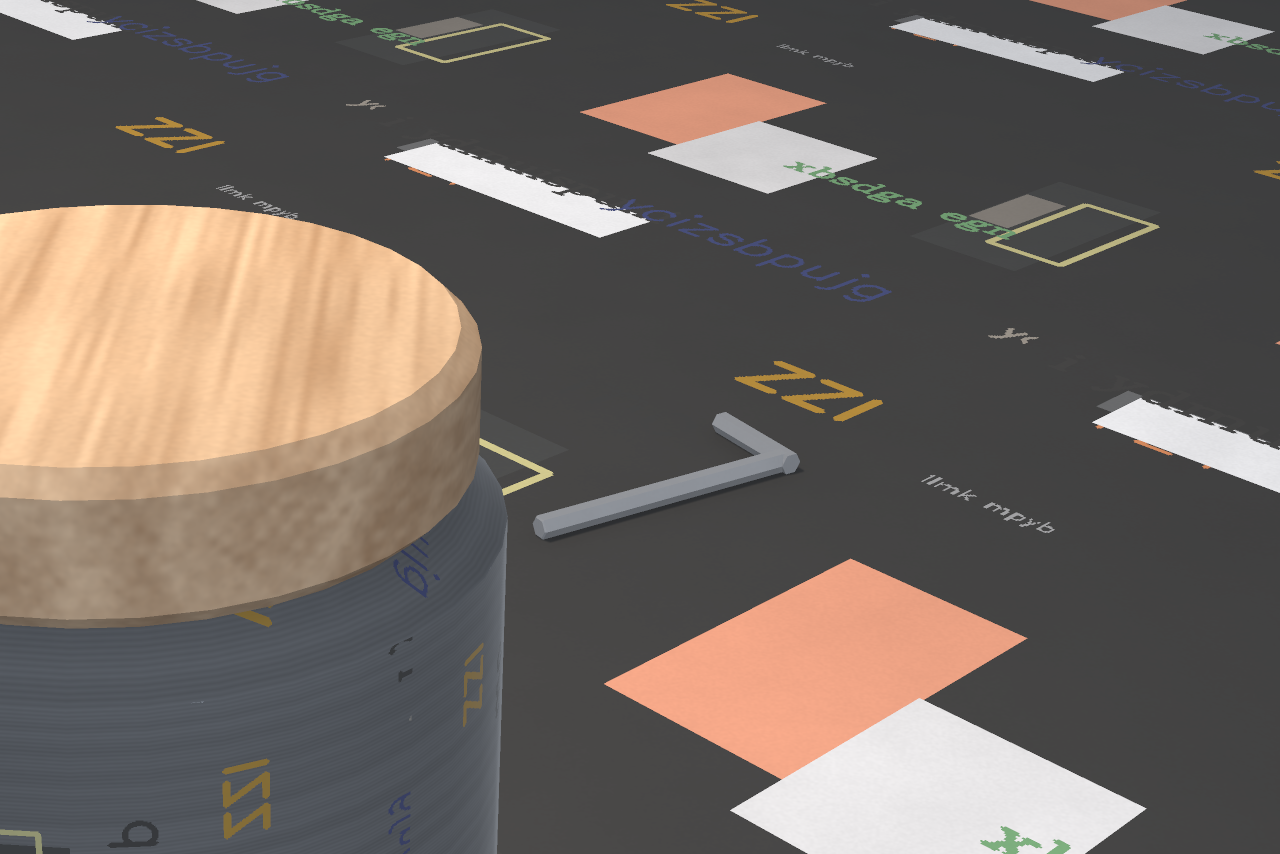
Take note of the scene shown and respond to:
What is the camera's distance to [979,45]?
0.75m

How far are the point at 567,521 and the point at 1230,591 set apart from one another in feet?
0.39

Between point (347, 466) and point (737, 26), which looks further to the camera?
point (737, 26)

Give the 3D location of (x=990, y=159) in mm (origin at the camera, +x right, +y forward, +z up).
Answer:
(97, 637, 74)

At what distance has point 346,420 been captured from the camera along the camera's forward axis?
19.7cm

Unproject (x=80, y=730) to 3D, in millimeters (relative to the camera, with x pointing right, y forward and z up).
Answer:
(-47, 191, -25)

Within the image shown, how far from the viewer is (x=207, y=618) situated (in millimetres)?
195

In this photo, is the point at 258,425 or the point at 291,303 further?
the point at 291,303

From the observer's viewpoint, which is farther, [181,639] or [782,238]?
[782,238]

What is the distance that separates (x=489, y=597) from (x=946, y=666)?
0.591ft

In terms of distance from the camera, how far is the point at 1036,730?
0.37 meters

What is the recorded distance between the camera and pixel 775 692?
0.37 meters

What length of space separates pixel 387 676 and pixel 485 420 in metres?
0.26

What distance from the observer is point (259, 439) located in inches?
7.60

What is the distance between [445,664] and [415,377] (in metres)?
0.03

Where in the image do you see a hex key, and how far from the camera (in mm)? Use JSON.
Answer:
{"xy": [679, 486], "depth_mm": 433}

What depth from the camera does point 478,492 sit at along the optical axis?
0.22 meters

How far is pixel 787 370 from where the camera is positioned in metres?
0.49
